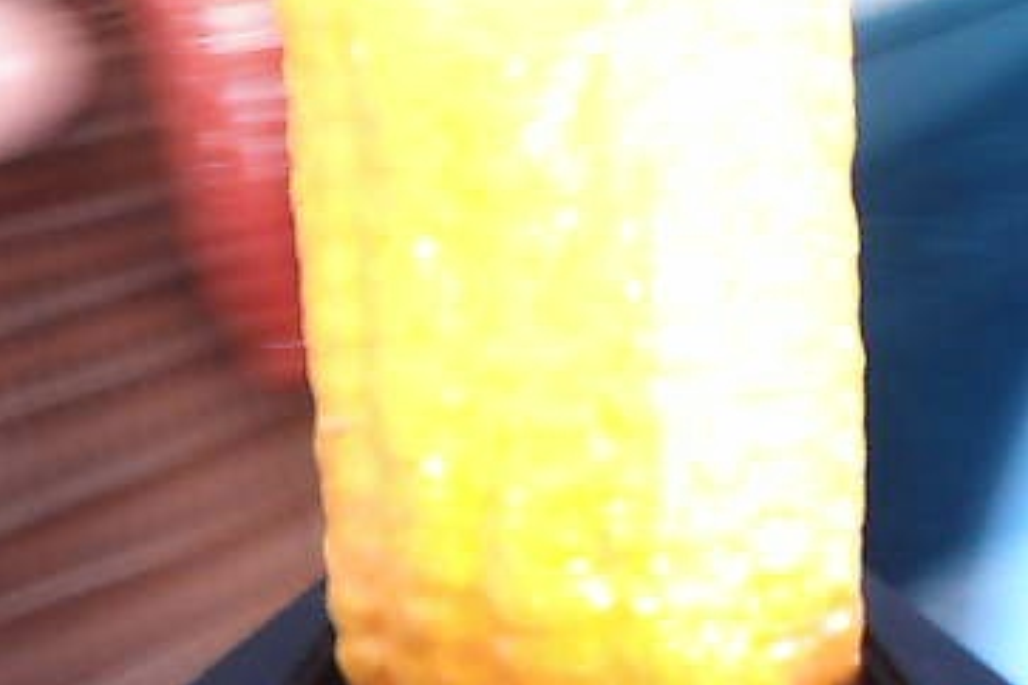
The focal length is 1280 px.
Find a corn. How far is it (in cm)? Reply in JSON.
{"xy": [579, 284], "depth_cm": 8.2}
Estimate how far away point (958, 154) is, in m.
0.41
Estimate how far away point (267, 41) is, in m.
0.30
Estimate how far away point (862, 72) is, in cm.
41.5
